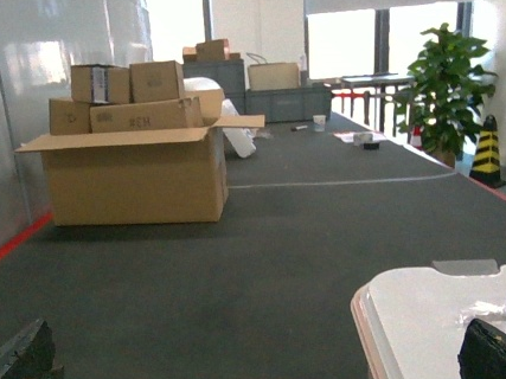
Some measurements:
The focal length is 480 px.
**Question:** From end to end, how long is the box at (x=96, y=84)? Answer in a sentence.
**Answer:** Tip to tip, the box at (x=96, y=84) measures about 0.15 meters.

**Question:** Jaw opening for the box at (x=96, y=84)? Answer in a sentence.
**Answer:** Side to side, the width of the box at (x=96, y=84) is about 0.09 meters.

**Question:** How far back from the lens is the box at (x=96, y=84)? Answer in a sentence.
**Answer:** From the look of it, the box at (x=96, y=84) is 1.23 meters from the camera.

